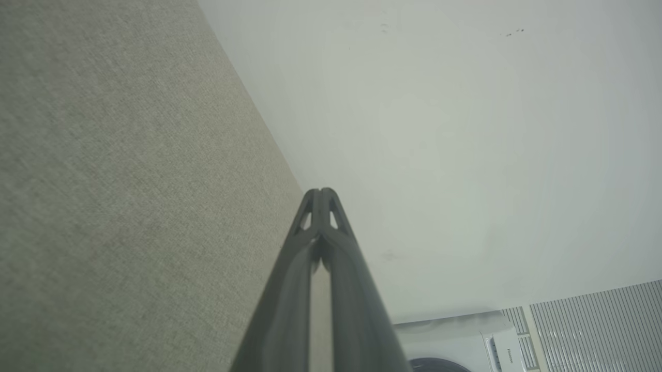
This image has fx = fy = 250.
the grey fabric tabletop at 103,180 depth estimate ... 14.7 centimetres
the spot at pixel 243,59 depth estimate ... 56.3 centimetres
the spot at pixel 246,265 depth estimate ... 24.7 centimetres
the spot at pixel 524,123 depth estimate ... 62.2 centimetres
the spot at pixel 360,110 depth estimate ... 61.6 centimetres
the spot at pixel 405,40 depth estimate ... 53.1 centimetres
